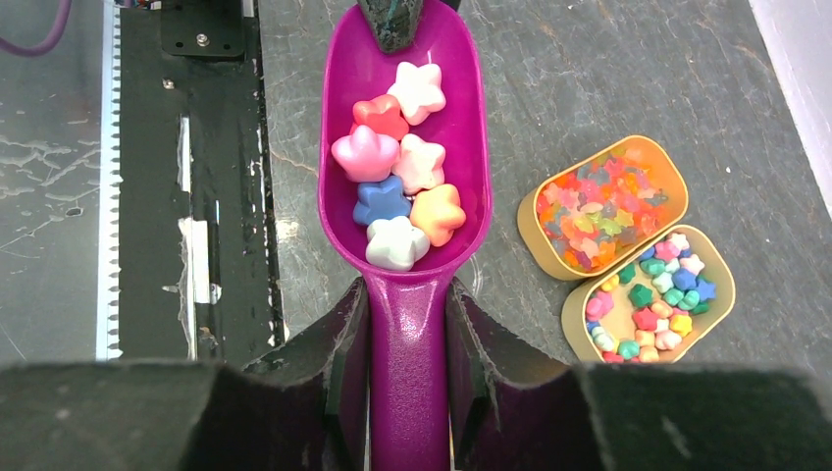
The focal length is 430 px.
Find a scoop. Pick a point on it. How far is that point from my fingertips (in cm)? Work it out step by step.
Where the fingertips would meet: pixel (409, 284), depth ≈ 15.0 cm
Scoop: pixel (408, 375), depth ≈ 11.8 cm
Ahead = object depth − fingertip depth = 11.8 − 15.0 = -3.2 cm
Right of the fingertips ≈ 0.0 cm
Down from the fingertips ≈ 2.2 cm
Total distance = √(ahead² + right² + down²) = √((-3.2)² + 0.0² + 2.2²) = 3.9 cm
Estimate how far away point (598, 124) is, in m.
0.497
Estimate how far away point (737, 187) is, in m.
0.529
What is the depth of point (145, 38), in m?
0.381
